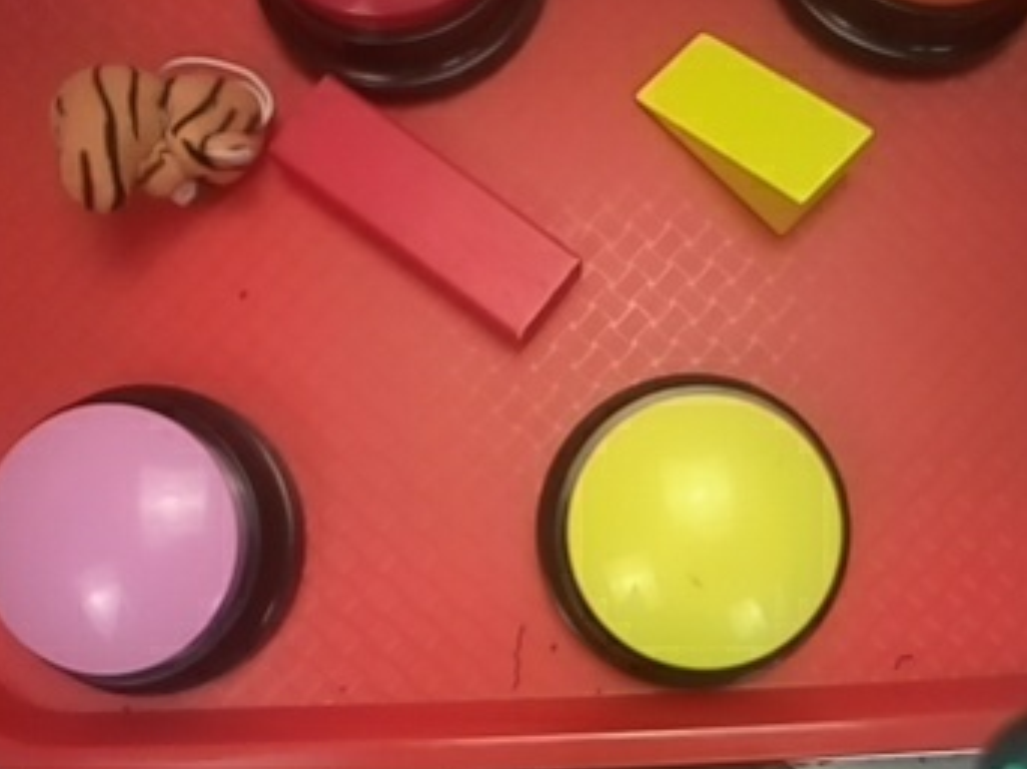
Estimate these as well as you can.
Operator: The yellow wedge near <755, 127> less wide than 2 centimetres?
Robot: no
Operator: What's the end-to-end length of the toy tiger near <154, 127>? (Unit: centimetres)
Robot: It measures roughly 5.8 centimetres.
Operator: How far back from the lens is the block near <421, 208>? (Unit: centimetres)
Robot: Somewhere near 27.2 centimetres.
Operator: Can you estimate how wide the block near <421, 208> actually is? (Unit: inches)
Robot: 1.1 inches
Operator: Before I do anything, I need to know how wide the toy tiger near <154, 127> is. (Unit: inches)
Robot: 1.4 inches wide.
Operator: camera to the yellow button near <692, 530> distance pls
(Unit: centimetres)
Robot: About 25.2 centimetres from the camera.
